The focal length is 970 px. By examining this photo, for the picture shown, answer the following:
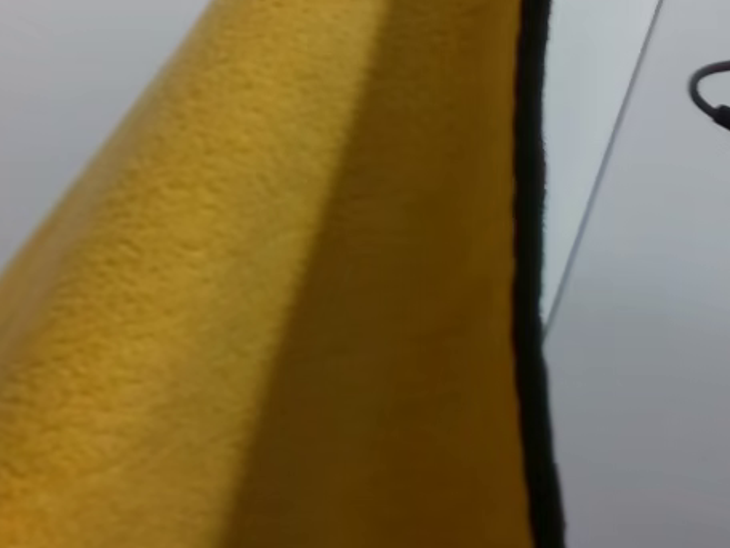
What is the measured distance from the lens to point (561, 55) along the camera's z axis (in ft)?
2.624

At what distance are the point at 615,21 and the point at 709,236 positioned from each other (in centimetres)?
20.1

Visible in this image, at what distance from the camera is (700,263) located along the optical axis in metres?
0.830

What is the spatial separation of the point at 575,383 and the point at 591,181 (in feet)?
0.589

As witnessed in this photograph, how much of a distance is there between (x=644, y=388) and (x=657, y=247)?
4.77 inches

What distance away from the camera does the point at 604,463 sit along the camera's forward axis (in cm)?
83.1

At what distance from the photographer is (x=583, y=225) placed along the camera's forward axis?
2.861 ft

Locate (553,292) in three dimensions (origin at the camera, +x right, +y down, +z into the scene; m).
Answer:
(0.166, 0.016, 0.865)

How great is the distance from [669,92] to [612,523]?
1.229 ft

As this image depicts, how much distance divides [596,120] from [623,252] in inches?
4.64

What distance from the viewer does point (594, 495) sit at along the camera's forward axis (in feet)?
2.724

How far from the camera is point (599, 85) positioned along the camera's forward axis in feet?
2.786

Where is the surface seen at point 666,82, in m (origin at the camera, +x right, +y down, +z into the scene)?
(0.268, -0.170, 0.870)

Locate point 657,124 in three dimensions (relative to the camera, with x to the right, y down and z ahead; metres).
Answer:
(0.258, -0.133, 0.866)

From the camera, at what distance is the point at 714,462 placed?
79.7cm

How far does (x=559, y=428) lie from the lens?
0.851 metres

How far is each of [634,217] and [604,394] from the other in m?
0.157

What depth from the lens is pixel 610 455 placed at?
0.830 metres
